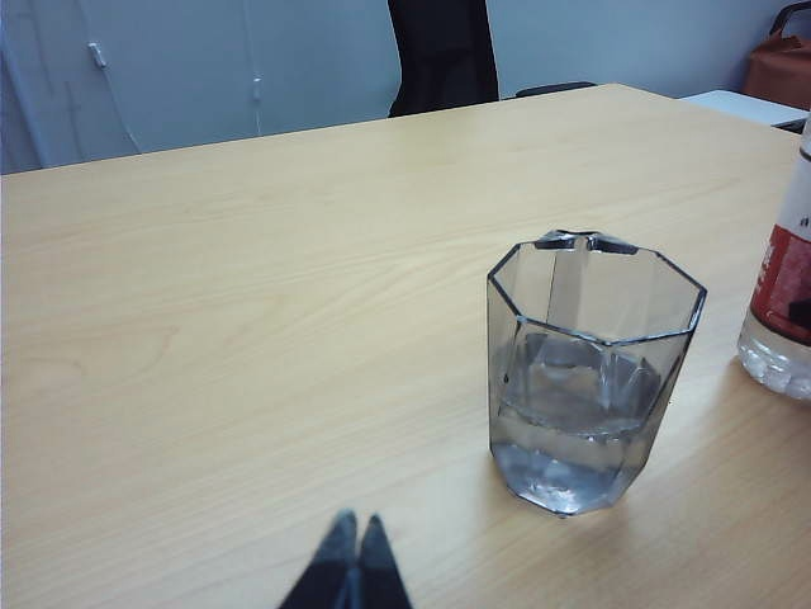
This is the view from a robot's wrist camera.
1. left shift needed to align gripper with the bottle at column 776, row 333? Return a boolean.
false
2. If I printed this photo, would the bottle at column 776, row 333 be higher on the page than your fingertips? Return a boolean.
true
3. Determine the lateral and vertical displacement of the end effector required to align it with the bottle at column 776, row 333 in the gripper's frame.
right by 20.2 cm, then down by 8.5 cm
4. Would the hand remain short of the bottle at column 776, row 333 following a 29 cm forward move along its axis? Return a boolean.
false
